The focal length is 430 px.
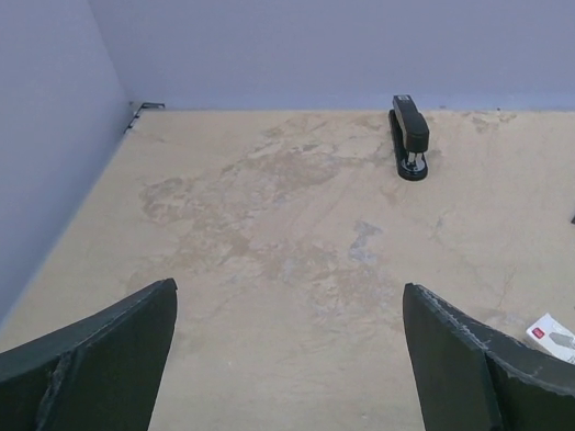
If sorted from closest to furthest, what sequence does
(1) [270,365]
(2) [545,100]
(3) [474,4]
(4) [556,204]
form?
(1) [270,365], (4) [556,204], (3) [474,4], (2) [545,100]

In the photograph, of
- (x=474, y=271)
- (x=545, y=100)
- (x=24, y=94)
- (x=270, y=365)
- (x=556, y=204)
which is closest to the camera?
(x=270, y=365)

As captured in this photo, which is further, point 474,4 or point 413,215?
point 474,4

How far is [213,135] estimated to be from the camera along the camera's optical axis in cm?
63.0

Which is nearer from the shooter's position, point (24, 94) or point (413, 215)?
point (413, 215)

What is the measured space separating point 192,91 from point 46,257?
0.348 m

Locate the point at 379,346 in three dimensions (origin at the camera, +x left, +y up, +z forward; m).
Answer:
(-0.081, -0.115, 0.371)

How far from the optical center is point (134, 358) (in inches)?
4.42

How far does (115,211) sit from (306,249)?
24.5cm

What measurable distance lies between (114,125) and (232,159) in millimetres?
237

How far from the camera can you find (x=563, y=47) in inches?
22.47

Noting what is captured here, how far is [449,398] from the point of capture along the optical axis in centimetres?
9.8

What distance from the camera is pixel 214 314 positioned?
0.412m

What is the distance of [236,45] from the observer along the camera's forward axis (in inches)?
25.27

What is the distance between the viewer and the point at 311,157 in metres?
0.571

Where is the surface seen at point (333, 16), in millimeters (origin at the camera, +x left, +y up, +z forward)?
(-63, 275, 592)

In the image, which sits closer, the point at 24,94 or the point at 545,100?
the point at 24,94

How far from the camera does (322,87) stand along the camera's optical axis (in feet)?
2.184

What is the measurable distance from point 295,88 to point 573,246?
0.443m

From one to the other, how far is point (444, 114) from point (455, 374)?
584 mm

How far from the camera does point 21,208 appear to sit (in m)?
0.502

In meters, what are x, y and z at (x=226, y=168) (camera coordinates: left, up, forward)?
(0.080, 0.062, 0.572)

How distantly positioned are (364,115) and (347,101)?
0.163 ft
